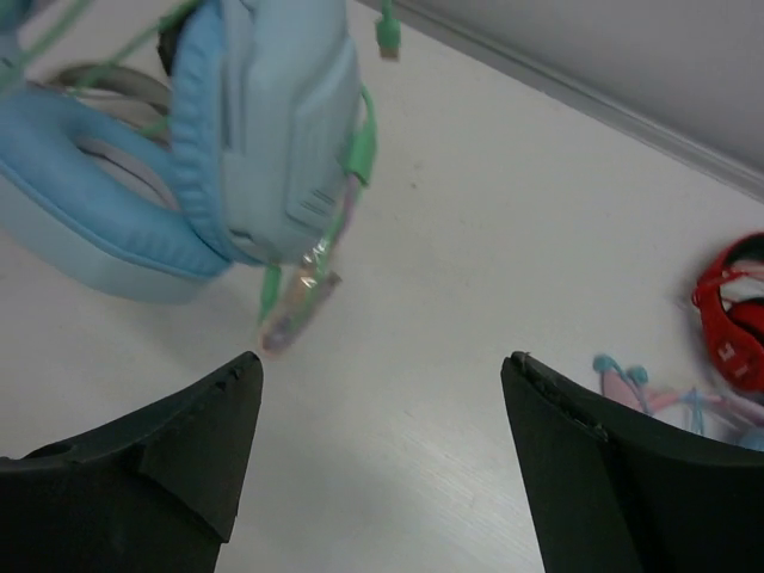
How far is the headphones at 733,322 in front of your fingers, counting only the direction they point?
Something like 17.1 centimeters.
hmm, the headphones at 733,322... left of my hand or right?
right
